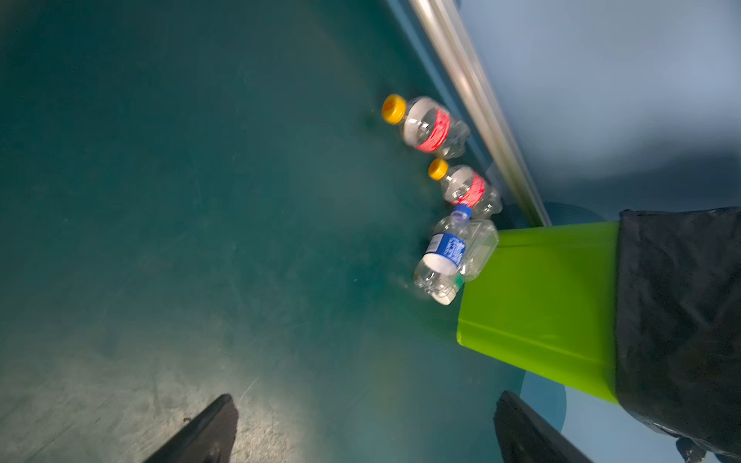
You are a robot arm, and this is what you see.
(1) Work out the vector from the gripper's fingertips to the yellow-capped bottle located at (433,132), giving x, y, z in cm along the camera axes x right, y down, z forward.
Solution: [9.4, -19.7, 26.8]
